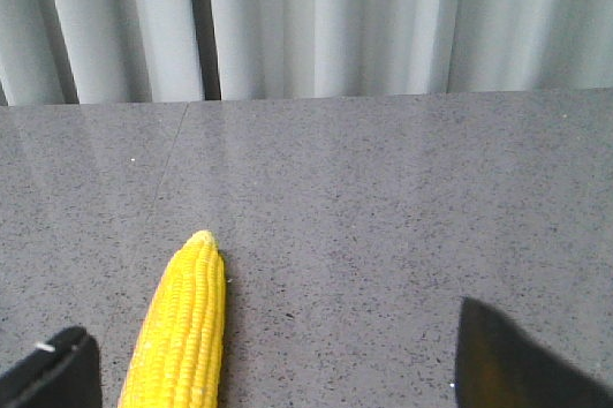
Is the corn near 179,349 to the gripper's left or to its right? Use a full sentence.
The lateral correction needed for the corn near 179,349 is to the left.

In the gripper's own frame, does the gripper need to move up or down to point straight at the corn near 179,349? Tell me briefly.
Move the gripper down.

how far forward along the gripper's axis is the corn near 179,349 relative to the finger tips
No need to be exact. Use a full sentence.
The forward offset of the corn near 179,349 from the gripper's fingertips along the tool axis is 0.16 m.

